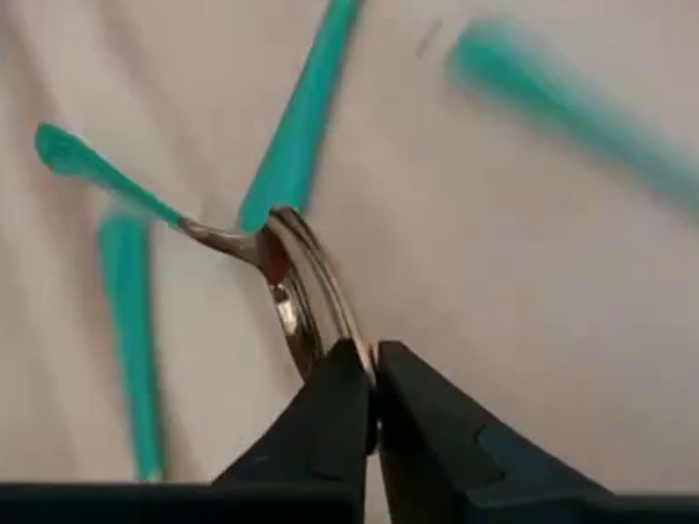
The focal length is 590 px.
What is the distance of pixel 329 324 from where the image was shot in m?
0.118

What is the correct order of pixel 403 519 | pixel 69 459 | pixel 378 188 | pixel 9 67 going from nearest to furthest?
pixel 403 519, pixel 378 188, pixel 69 459, pixel 9 67

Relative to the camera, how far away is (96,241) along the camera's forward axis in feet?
0.756

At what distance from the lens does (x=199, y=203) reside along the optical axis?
0.216m

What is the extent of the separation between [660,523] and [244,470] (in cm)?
3.8

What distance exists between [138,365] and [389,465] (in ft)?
0.469

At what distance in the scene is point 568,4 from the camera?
0.595 ft

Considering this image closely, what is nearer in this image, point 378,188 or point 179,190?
point 378,188

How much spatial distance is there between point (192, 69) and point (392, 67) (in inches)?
3.39

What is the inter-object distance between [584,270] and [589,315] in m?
0.012

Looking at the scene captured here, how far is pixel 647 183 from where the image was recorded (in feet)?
0.532

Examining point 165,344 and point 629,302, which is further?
point 165,344

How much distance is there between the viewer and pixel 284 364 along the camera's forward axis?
189 millimetres

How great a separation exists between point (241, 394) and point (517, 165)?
113 millimetres

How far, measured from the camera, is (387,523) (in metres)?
0.167

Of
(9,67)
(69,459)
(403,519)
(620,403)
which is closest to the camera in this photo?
(403,519)

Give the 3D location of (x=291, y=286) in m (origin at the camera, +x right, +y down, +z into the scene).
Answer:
(-0.013, 0.005, 0.130)

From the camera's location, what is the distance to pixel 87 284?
0.228m

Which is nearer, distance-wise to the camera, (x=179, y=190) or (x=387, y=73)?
(x=387, y=73)

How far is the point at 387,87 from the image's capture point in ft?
0.650

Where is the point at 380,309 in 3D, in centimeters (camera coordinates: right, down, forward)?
(0.9, 1.5, 18.2)

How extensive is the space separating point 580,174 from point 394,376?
0.109m

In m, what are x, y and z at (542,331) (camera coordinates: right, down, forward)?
(0.053, 0.019, 0.163)
